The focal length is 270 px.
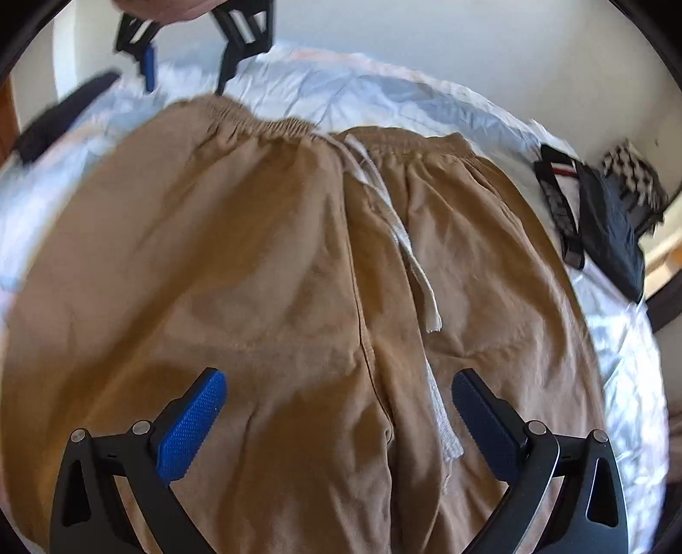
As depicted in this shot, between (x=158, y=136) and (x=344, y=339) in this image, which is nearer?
(x=344, y=339)

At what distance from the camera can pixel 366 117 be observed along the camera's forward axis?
35.5 centimetres

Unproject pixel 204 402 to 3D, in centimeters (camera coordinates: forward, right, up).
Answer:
(8.1, -5.1, -4.6)

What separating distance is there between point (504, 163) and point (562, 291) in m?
0.293

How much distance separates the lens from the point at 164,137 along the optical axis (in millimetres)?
192

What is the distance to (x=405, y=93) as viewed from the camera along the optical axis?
0.382 meters

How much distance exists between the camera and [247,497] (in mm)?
95

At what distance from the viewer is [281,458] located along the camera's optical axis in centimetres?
11.1

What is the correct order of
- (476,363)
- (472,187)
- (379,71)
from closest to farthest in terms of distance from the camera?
(476,363) < (472,187) < (379,71)

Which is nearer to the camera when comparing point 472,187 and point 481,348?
point 481,348

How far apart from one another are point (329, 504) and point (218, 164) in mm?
256

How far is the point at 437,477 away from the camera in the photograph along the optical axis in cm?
11.6

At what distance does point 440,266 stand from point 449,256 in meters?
0.017

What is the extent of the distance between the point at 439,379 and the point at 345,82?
1.418 feet

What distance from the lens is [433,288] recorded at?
19.8 cm

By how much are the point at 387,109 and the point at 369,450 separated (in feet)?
1.482

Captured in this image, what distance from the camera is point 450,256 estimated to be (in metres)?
0.219

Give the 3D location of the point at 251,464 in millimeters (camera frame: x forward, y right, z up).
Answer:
(108, -47, -97)

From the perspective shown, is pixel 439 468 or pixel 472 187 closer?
pixel 439 468

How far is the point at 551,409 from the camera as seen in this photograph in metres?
0.166

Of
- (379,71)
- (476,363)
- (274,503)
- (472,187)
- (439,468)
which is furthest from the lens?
(379,71)

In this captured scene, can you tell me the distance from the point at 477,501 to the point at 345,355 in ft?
0.484

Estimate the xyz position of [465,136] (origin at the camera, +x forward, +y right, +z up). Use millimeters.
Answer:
(404, 228, 262)
